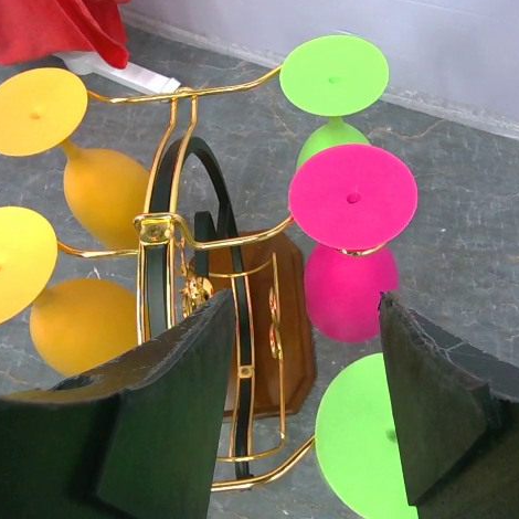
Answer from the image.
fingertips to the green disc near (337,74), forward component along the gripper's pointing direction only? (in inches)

Approx. 8.1 in.

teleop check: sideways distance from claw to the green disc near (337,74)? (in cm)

2.1 cm to the right, roughly.

